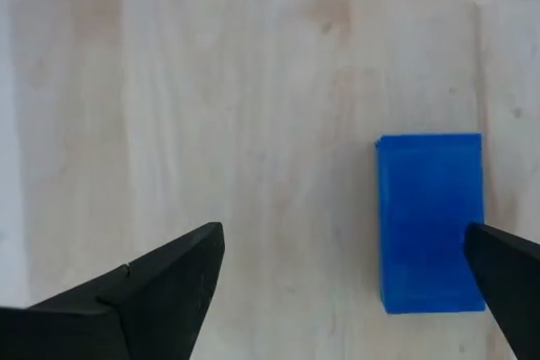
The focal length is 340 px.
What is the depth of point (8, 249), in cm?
13.5
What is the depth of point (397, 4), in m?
0.122
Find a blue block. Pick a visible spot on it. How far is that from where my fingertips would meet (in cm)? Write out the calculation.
Where the fingertips would meet: pixel (342, 234), depth: about 11.0 cm
Blue block: pixel (430, 171), depth: about 10.4 cm
Forward = object depth - fingertip depth = 10.4 - 11.0 = -0.6 cm
Right of the fingertips: about 2.7 cm
Down from the fingertips: about -2.0 cm
Straight-line distance = sqrt(forward^2 + right^2 + down^2) = sqrt((-0.6)^2 + 2.7^2 + (-2.0)^2) = 3.4 cm
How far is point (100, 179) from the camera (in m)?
0.131
